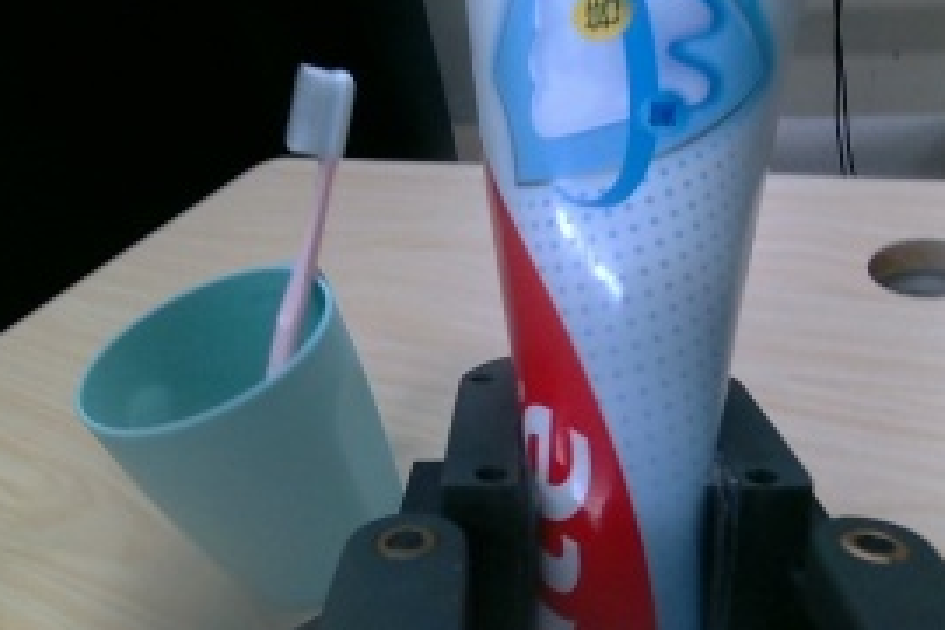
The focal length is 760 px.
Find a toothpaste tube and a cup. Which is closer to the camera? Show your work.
Toothpaste tube: pixel (628, 50), depth ≈ 6.4 cm
Cup: pixel (257, 456), depth ≈ 22.6 cm
Depths: 6.4 < 22.6
Closer: toothpaste tube
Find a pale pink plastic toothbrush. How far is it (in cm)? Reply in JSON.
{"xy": [320, 120], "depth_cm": 23.9}
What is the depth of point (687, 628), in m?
0.083
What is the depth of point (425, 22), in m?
1.367
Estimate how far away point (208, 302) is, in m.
0.280
